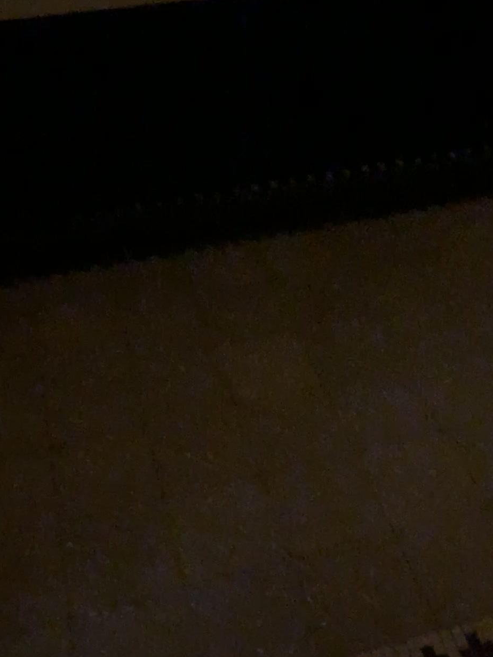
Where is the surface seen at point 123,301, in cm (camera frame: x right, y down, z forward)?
(-31, -7, 217)

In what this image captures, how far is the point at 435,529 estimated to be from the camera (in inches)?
63.9

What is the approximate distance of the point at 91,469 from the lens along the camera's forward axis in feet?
5.75

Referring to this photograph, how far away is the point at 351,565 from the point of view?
157 centimetres

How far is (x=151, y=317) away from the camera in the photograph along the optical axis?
6.93ft

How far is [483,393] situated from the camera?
188 centimetres

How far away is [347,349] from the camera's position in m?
2.01

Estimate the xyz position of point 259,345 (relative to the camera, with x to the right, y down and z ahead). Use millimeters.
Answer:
(31, 40, 2026)

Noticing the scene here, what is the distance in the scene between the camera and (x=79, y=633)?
4.87ft

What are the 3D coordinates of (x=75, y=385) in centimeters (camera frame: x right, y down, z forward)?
(-39, 13, 193)

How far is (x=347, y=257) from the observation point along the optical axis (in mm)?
2288

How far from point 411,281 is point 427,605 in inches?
36.5

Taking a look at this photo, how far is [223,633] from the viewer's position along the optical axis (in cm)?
148

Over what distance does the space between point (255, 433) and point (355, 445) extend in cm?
21
